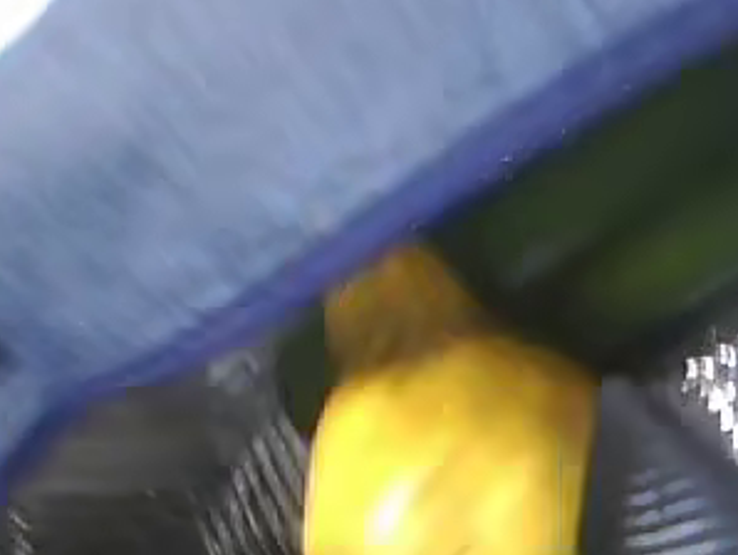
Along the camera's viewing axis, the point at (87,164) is 0.146 m out.
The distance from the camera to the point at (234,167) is 0.144 m.
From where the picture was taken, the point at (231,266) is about 0.148 m away.
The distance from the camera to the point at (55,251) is 0.151 m.
